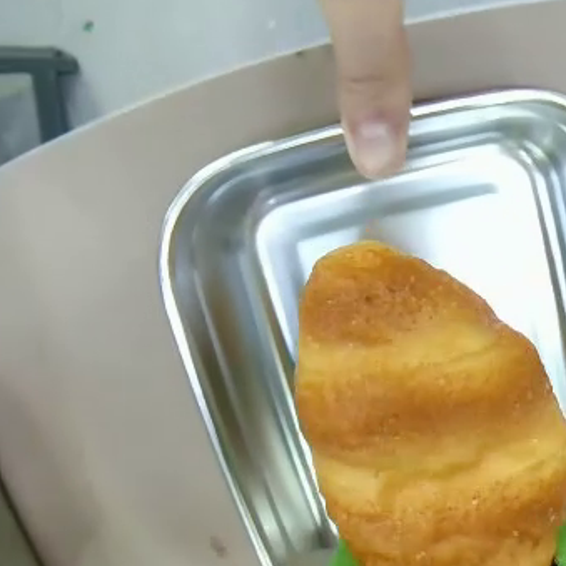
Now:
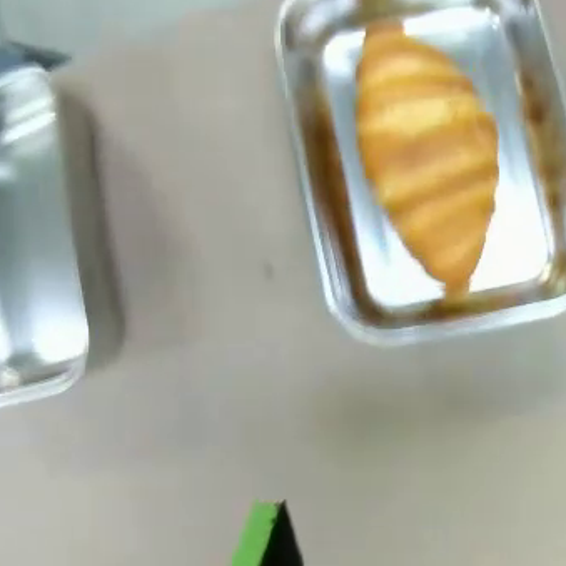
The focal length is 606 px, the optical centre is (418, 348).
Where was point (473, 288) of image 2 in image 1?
hidden
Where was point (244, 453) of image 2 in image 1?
out of view
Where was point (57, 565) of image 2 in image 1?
out of view
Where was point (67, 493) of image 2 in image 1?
out of view
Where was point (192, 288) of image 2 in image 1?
[125, 556]
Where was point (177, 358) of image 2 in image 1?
out of view
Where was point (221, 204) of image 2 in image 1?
[137, 462]
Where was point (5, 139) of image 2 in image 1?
out of view
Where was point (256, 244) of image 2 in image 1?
[195, 513]
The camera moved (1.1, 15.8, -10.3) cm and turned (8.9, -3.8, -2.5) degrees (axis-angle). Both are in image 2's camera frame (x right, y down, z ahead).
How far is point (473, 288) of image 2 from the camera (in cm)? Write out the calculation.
Same point in image 1: hidden, so can't triangulate
Depth by eye ≈ 32.3 cm
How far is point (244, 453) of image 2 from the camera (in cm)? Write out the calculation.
Same point in image 1: out of view, so can't triangulate
Depth by eye ≈ 34.2 cm
